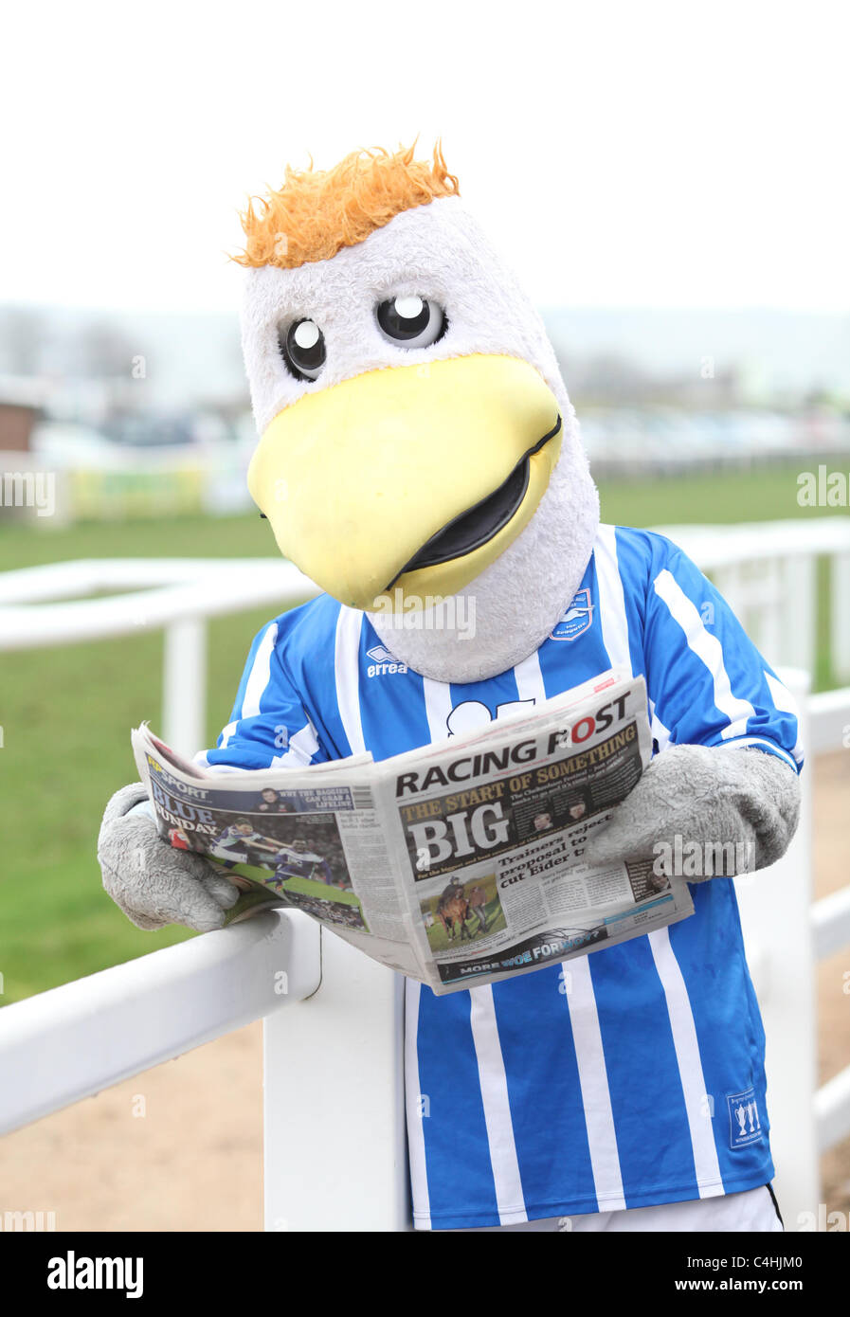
Q1. teleop here, will the seagull mascot costume near <518, 622> fit between the pads at 1 meter open? (yes/no)
A1. yes

Q2. Could you tell me the width of the grey glove near <705, 811>?
A2. ~0.12 meters

Q3. How far does the racing post newspaper near <442, 839> lie from the point of view of this shot?
A3. ~1.65 meters

Q4. how far between the racing post newspaper near <442, 839> and the grey glove near <705, 811>
A4. ~0.26 meters

